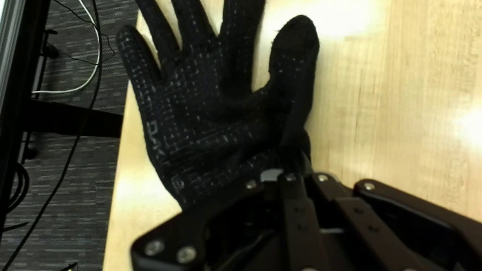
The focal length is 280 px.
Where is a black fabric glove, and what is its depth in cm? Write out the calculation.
Position in the image: (218, 125)
Edge pixels: (139, 110), (316, 60)
Apparent size = sqrt((316 - 139)**2 + (110 - 60)**2) = 184 px
Physical size ~ 12.6 cm
Distance = focal length * physical size / apparent size = 280 * 12.6 / 184 = 19.2 cm
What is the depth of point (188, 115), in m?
0.192
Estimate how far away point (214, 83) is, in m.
0.188
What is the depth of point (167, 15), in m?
0.211
